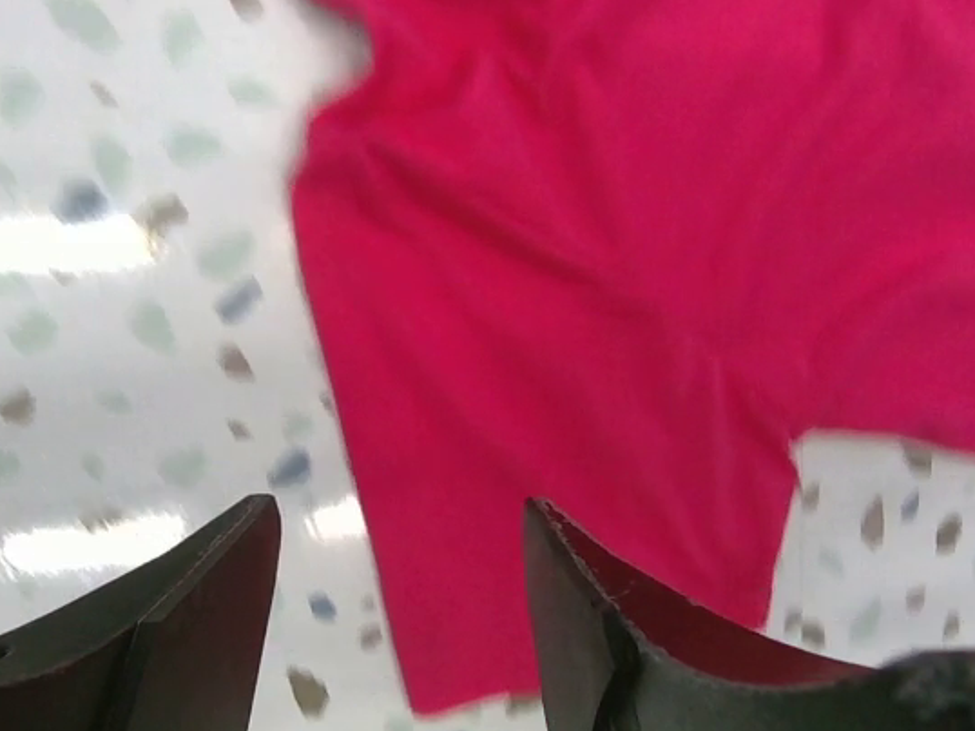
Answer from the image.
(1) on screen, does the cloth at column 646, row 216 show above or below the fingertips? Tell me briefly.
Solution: The cloth at column 646, row 216 appears above the fingertips in the frame.
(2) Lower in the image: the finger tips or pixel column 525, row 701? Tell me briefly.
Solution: In the image, pixel column 525, row 701 appears lower than the finger tips.
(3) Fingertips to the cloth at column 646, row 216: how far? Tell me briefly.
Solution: The distance from the fingertips to the cloth at column 646, row 216 is 0.151 m.
